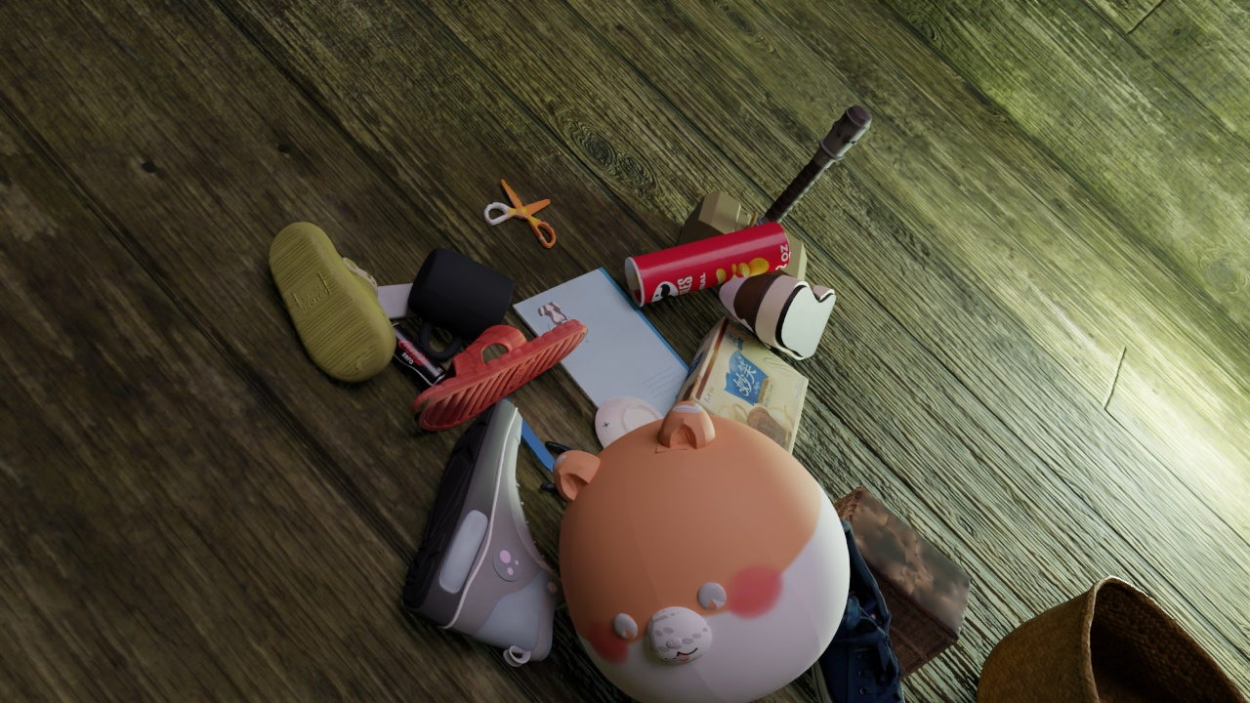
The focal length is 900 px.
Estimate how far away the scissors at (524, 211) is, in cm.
123.1
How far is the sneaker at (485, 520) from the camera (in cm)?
88.6
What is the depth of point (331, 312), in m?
0.91
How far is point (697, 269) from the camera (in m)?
1.21
